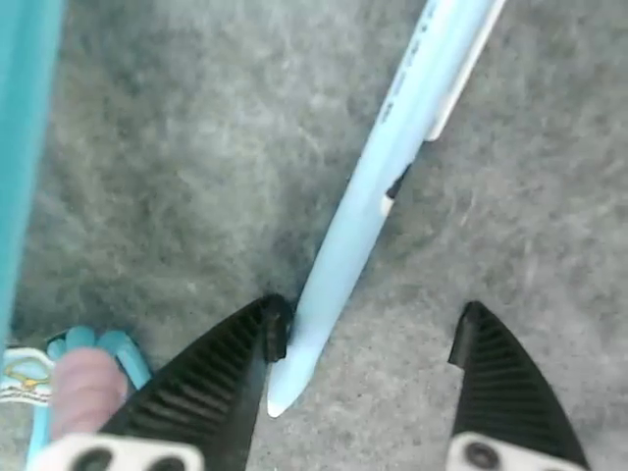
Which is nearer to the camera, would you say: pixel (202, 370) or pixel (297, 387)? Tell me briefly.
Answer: Pixel (202, 370) is nearer.
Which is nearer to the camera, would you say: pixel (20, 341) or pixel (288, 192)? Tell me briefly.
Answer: Pixel (288, 192) is nearer.
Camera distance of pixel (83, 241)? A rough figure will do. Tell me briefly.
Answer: That's 0.13 m.
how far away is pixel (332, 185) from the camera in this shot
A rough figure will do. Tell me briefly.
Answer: Depth: 0.12 m.
